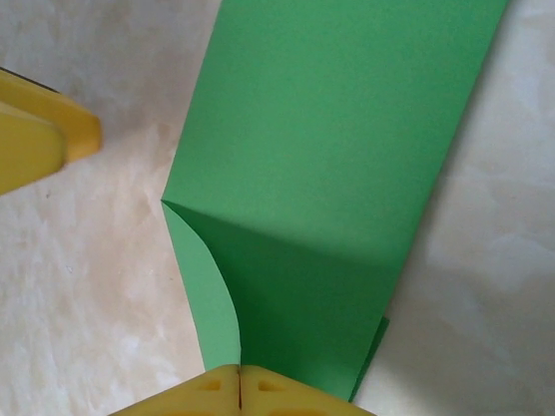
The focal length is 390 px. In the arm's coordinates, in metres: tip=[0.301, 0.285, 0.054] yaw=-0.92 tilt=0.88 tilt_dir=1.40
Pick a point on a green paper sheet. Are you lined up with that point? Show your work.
Green paper sheet: at (329, 100)
Spot straight below the gripper: (314, 365)
Offset right in the picture ≈ 0.010 m
Offset up in the picture ≈ 0.084 m
Picture right, in the arm's axes = (cos(yaw), sin(yaw)) = (cos(-0.92), sin(-0.92)) = (0.606, -0.796)
Picture up, in the arm's axes = (-sin(yaw), cos(yaw)) = (0.796, 0.606)
Move = offset right × picture right + offset up × picture up = 0.010 × (0.606, -0.796) + 0.084 × (0.796, 0.606) = (0.073, 0.043) m
New position = tip + move = (0.301, 0.285) + (0.073, 0.043) = (0.374, 0.328) m
Length of the move = √(0.073² + 0.043²) = 0.085 m
Lined up (within 0.02 m)? 0.085 ≥ 0.02, so no
